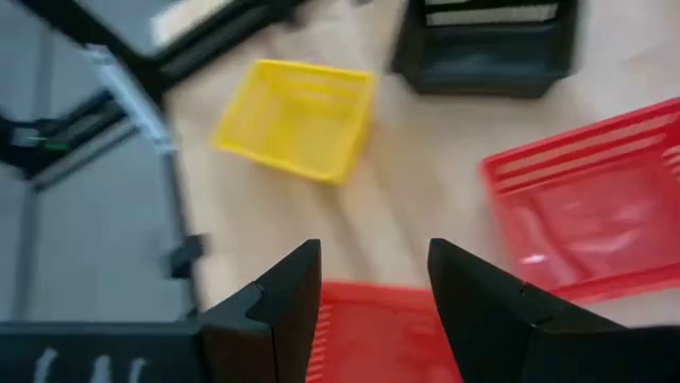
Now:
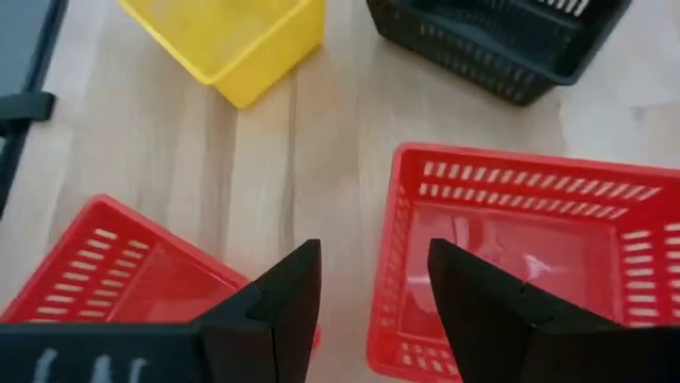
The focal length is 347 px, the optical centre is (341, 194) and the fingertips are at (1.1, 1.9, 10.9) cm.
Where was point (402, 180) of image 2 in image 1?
[491, 184]
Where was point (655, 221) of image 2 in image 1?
out of view
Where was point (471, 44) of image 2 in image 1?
[481, 77]
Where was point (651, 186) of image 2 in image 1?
[672, 112]
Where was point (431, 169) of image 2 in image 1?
[505, 169]
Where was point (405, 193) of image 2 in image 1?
[495, 192]
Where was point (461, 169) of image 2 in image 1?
[526, 160]
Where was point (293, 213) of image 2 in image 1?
[416, 243]
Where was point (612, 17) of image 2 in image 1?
[577, 12]
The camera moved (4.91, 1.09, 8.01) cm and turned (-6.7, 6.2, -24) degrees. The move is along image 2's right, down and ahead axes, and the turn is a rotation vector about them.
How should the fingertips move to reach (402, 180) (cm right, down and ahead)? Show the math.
Match in image 1: (491, 184)
Lens distortion: small
With the camera's turn undone = (491, 184) rotated by (6.7, -6.2, 24) degrees = (449, 198)
Parallax in x = 449 − 402 = 47 px
Pixels from centre = 449 − 341 = 108 px
Depth = (focal length × move right − pixels from centre × move ahead) / parallax = (347 × 4.91 − 108 × 8.01) / 47 = (1703.77 − 865.08) / 47 = 838.69 / 47 = 17.8 cm
Right of the camera = (x − centre x) × depth / focal length = (402 − 341) × 17.8 / 347 = 3.1 cm
Down from the camera = (y − centre y) × depth / focal length = (180 − 194) × 17.8 / 347 = -0.7 cm
Offset = (right, down, depth) − fingertips = (3.1, -0.7, 17.8) − (1.1, 1.9, 10.9) = (2.0, -2.6, 6.9) cm
Between the fingers? no
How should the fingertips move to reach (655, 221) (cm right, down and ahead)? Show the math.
Match in image 1: out of view, so can't triangulate
Estimated depth ≈ 17.9 cm
Right of the camera ≈ 16.4 cm
Down from the camera ≈ 1.4 cm
Offset = (right, down, depth) − fingertips = (16.4, 1.4, 17.9) − (1.1, 1.9, 10.9) = (15.3, -0.5, 7.0) cm
Between the fingers? no
